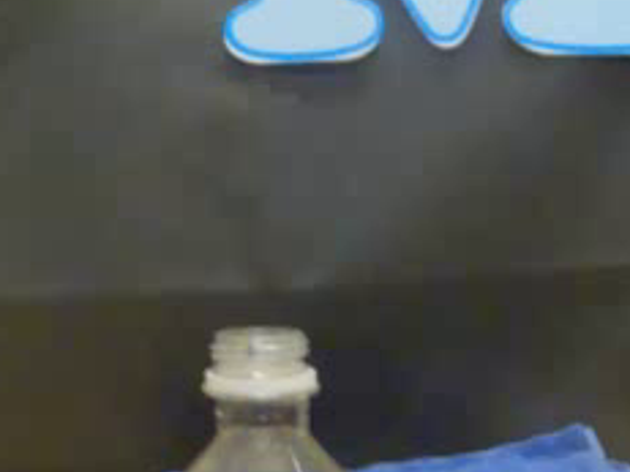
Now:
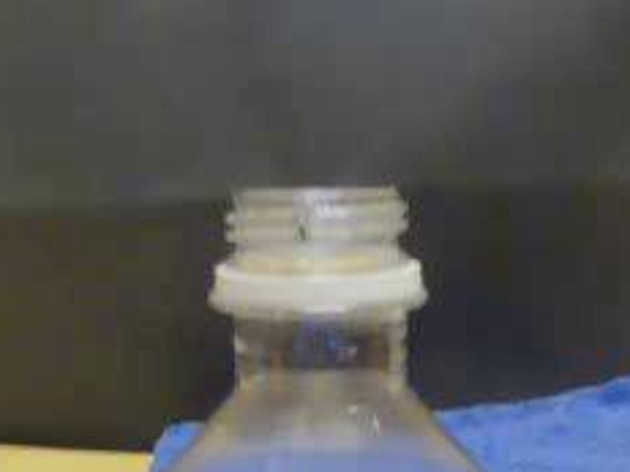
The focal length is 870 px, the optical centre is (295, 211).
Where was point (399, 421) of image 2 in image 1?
[299, 455]
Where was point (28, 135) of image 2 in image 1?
[41, 232]
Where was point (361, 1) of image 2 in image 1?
[318, 125]
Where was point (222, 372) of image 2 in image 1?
[205, 430]
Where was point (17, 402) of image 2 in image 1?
[30, 456]
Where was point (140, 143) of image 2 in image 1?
[135, 241]
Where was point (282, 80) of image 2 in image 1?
[252, 190]
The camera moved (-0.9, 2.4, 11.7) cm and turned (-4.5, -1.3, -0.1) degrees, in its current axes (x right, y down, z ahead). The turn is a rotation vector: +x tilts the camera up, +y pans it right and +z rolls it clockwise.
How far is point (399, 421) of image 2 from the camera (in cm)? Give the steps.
Match in image 1: (299, 455)
Lens distortion: too large to triangulate
Estimated depth ≈ 12.7 cm
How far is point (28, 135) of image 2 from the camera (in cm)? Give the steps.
Match in image 1: (41, 232)
Lens distortion: too large to triangulate
Estimated depth ≈ 55.9 cm
